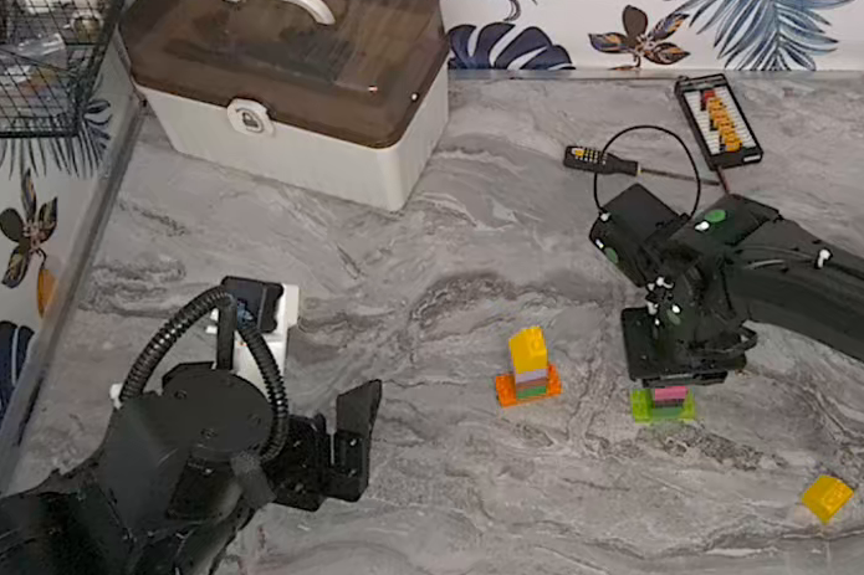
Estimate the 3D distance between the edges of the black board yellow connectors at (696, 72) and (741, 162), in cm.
14.2
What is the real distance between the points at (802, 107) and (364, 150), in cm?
57.5
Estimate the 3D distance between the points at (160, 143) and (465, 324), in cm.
45.3
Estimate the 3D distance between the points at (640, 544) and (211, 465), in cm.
52.0
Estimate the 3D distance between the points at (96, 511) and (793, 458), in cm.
66.1
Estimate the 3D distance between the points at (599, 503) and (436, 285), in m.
0.295
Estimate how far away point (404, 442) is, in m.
0.916
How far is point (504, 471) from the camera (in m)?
0.899
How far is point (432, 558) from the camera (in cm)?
85.1
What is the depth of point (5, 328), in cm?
98.8
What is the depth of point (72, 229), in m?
1.125
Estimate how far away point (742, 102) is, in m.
1.200
